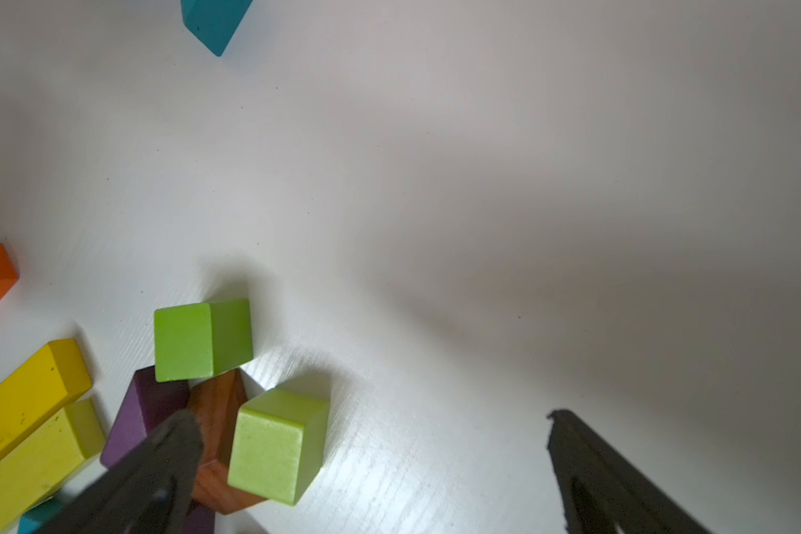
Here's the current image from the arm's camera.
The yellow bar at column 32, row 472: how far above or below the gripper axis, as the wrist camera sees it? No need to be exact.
Down: 10 centimetres
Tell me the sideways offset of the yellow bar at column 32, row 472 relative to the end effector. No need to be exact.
Left: 17 centimetres
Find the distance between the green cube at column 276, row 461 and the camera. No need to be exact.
Approximately 14 centimetres
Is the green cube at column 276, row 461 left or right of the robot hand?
Left
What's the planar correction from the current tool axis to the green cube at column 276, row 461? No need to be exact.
Left: 3 centimetres / down: 5 centimetres
